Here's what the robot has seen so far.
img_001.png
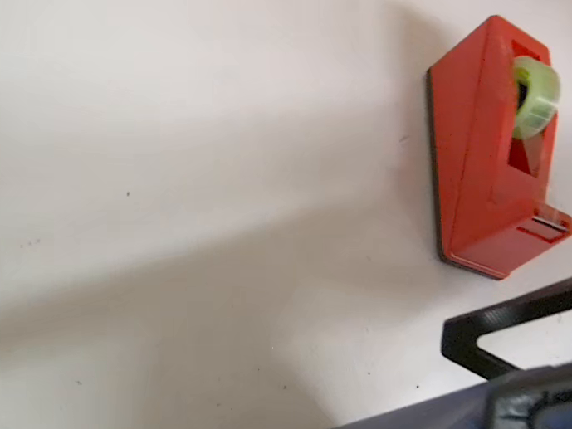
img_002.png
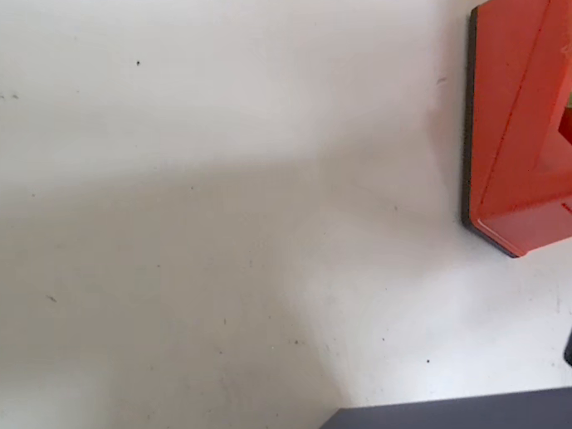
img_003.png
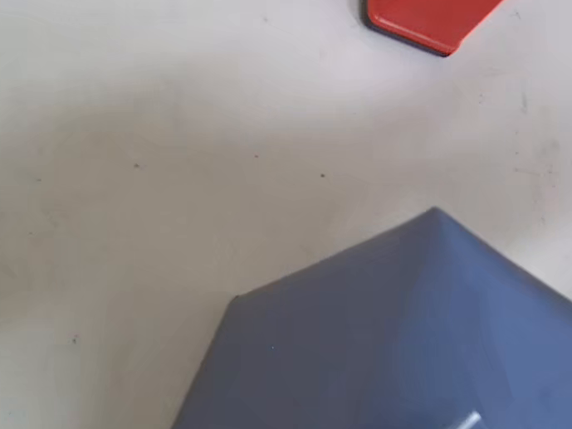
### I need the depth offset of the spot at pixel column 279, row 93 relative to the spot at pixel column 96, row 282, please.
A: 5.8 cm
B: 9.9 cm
A

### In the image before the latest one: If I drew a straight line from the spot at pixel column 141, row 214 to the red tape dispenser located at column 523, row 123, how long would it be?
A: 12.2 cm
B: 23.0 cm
B

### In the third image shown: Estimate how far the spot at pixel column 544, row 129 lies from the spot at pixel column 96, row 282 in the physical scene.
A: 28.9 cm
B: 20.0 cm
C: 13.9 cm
A

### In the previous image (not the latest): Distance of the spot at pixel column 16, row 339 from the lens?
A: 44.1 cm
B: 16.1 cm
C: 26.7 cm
B

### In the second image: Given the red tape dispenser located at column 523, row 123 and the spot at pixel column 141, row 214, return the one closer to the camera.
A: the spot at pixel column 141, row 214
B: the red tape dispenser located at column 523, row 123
A

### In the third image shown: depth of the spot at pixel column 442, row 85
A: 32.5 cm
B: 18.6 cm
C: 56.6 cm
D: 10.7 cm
A

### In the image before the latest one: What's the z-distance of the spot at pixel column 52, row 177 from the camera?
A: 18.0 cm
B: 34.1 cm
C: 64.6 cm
A

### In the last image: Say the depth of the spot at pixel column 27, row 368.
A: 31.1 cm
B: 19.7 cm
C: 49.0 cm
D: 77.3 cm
B

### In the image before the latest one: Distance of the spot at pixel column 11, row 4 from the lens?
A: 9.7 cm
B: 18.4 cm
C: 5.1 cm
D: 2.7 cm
B

